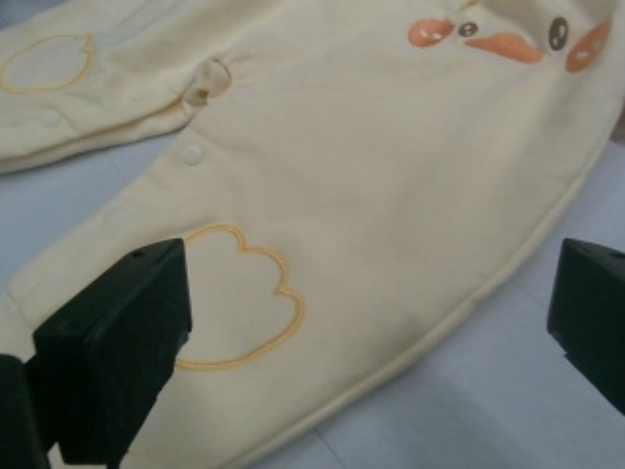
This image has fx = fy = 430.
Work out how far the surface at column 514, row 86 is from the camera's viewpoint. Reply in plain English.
Around 20.9 cm.
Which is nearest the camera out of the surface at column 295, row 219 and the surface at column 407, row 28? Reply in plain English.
The surface at column 295, row 219 is closest.
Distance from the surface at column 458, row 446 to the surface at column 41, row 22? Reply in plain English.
Roughly 32.5 cm in a straight line.
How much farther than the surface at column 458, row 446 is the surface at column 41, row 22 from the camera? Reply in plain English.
Just about 13.6 cm.
